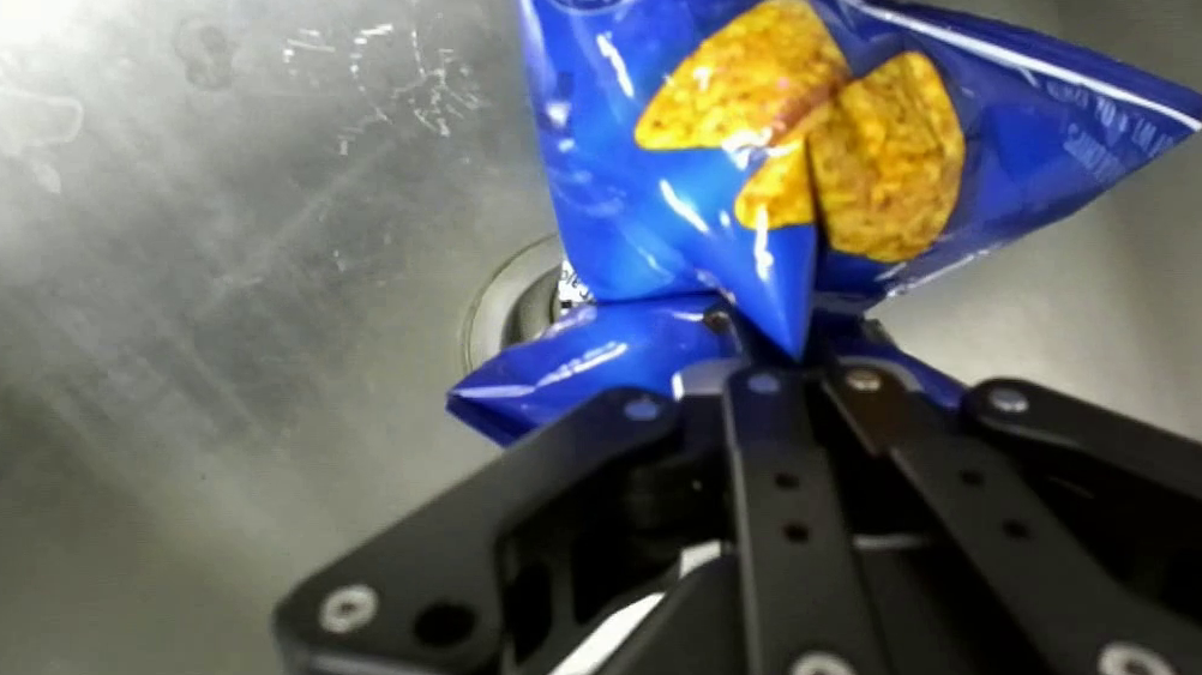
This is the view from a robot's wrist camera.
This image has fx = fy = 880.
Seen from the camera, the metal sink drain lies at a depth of 13 in.
